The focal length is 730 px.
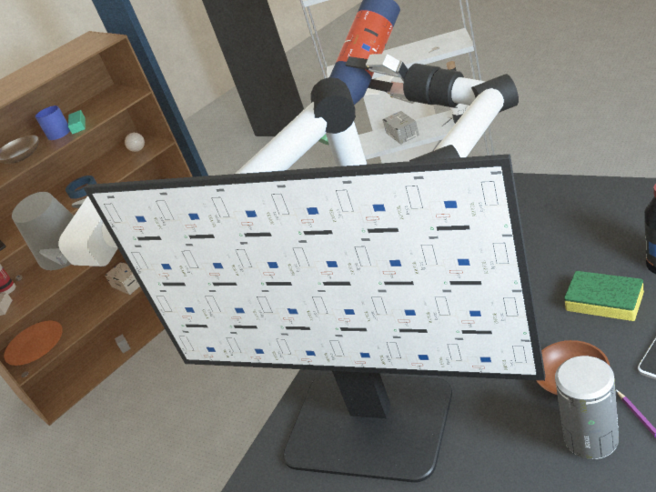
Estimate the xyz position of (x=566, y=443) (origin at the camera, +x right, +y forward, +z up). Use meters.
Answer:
(0.299, 0.910, -0.248)

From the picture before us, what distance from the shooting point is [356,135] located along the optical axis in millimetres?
1049

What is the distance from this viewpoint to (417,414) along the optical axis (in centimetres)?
101.4

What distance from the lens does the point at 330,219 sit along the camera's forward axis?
79.8 cm

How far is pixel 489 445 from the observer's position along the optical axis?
0.953 m

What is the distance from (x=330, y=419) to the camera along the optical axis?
1050mm

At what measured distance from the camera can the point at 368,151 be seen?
8.840ft

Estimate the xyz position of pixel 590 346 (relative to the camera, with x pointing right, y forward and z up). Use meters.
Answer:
(0.364, 1.005, -0.139)

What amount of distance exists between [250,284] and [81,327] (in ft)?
5.922

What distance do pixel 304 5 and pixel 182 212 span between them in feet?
5.436

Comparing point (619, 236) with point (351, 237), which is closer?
point (351, 237)

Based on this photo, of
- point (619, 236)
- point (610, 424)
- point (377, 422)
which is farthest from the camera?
point (619, 236)

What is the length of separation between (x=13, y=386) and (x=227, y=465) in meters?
0.865

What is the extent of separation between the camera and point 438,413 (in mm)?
1005

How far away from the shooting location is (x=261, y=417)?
2.246 metres

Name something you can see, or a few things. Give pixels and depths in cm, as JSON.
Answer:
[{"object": "can", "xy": [588, 406], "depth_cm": 83.2}, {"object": "sponge", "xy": [604, 295], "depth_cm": 106.4}, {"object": "cup", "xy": [42, 225], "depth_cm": 106.1}]

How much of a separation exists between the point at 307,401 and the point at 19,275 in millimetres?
1757

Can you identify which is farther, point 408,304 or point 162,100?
point 162,100
